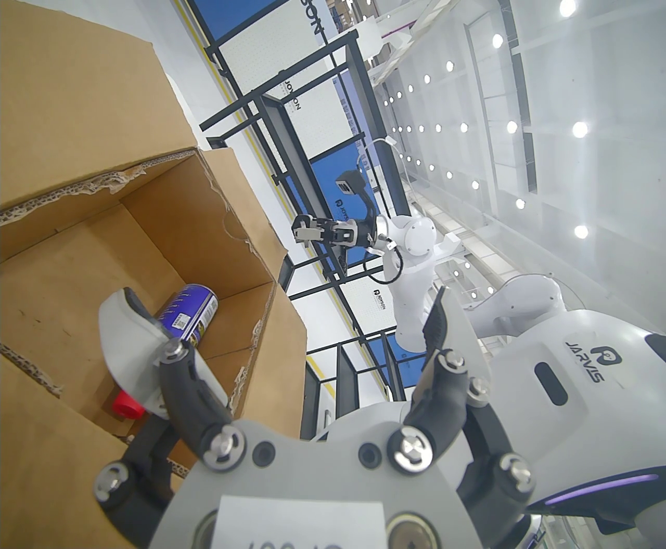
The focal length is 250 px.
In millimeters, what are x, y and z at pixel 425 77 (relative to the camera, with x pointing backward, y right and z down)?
(-4845, 2193, -4103)

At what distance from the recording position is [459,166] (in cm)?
524.9

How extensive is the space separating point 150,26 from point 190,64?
0.43 m

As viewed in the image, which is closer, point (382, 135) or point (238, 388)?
point (238, 388)

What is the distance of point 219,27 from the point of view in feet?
7.52

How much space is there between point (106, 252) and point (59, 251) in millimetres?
56

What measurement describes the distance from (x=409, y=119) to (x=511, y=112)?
7.448 feet

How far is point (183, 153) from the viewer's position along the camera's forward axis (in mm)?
288

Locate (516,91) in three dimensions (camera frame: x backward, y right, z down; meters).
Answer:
(-3.602, 3.100, -2.940)

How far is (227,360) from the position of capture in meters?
0.31

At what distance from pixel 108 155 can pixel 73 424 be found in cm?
18.5

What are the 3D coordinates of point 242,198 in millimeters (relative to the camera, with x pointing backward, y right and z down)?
(-405, -124, -132)

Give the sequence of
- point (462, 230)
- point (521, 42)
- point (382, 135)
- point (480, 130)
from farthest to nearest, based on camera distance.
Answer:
point (462, 230)
point (480, 130)
point (521, 42)
point (382, 135)

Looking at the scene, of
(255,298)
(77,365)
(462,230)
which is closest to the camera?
(77,365)

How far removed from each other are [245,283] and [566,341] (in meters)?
0.51

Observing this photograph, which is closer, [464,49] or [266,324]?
[266,324]

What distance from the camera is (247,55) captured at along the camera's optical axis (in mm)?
2402

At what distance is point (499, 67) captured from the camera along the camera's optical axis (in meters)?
3.61

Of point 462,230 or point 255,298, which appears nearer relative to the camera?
point 255,298

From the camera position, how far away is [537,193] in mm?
4192

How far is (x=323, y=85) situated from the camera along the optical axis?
244.5 cm

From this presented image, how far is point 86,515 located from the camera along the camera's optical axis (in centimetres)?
9.8

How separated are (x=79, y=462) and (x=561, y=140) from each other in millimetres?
5476
